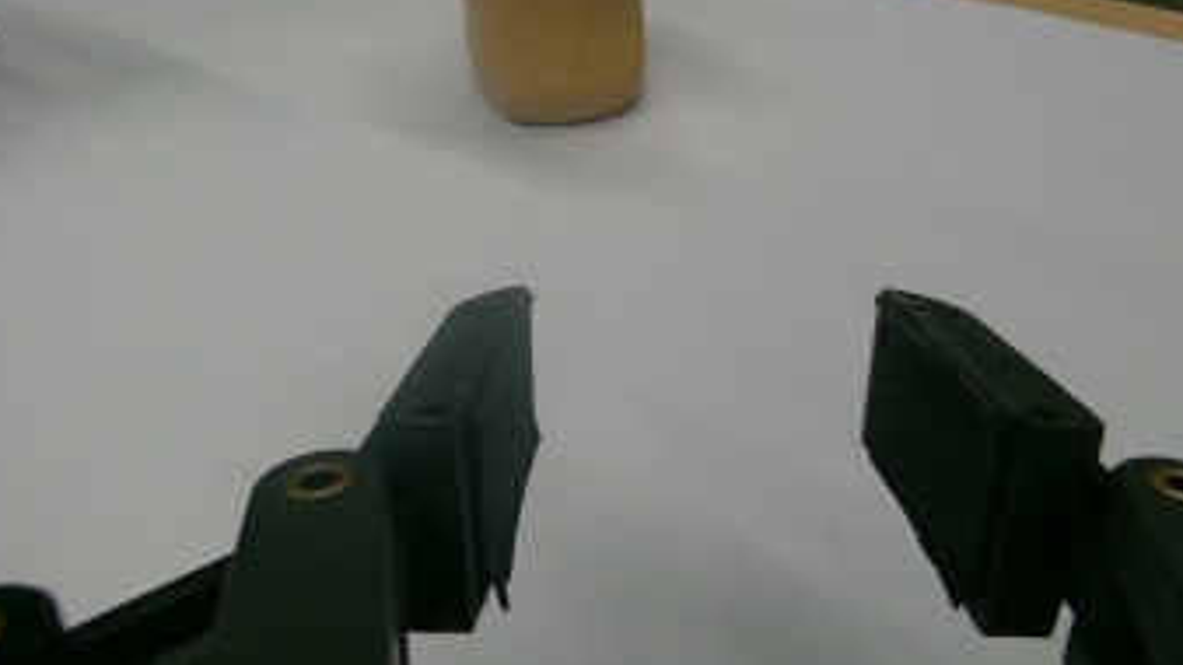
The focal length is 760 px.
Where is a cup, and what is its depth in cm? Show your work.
Pixel: (551, 12)
Endpoints: (467, 12), (642, 12)
Size in the image = 642 - 467 = 175 px
True size: about 6.5 cm
Depth = focal length * true size / size in the image = 760 * 6.5 / 175 = 28.2 cm
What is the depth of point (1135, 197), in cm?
27.1
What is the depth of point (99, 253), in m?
0.25
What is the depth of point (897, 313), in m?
0.10
